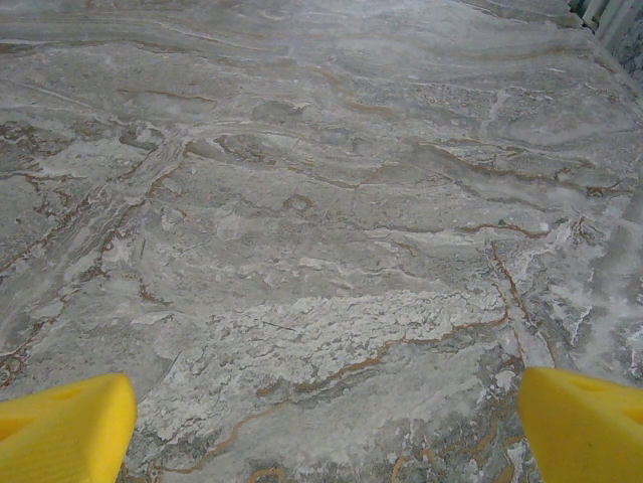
Input: Which of these is closer to the viewer: the surface at column 80, row 180 or the surface at column 285, row 413?
Output: Between the surface at column 80, row 180 and the surface at column 285, row 413, the one closer to the camera is the surface at column 285, row 413.
Input: Tell me how far into the scene the surface at column 414, row 429 sits, measured from the camera. Report lengths in cm.
Output: In camera coordinates, the surface at column 414, row 429 has a depth of 13.8 centimetres.
Input: Give the depth of the surface at column 60, row 139 relative to the camera. Report lengths in cm.
Output: The distance between the lens and the surface at column 60, row 139 is 22.3 centimetres.
Input: How far is the surface at column 145, row 179 from where the picture was taken? Report lengths in cm.
Output: The z-distance from the camera to the surface at column 145, row 179 is 20.6 centimetres.
Input: distance from camera to the surface at column 98, row 456? Report lengths in cm.
Output: The distance between the camera and the surface at column 98, row 456 comes out to 8.1 centimetres.
Input: I want to know how far the surface at column 439, row 163 is from the camera. Report lengths in cm.
Output: The distance between the lens and the surface at column 439, row 163 is 21.9 centimetres.
Input: What's the spatial distance between the surface at column 98, row 456 and the surface at column 285, row 413? Report lengths in cm.
Output: The vector from the surface at column 98, row 456 to the surface at column 285, row 413 has a length of 7.0 centimetres.
